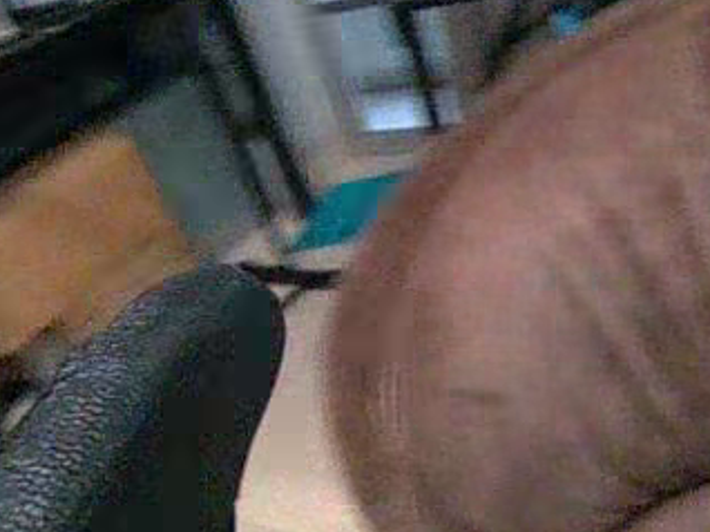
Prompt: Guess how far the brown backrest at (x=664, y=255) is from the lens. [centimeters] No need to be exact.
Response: 59 cm

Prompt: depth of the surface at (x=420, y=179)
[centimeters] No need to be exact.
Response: 64 cm

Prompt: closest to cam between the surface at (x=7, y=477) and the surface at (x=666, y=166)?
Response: The surface at (x=7, y=477)

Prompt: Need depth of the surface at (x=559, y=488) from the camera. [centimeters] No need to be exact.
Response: 61 cm

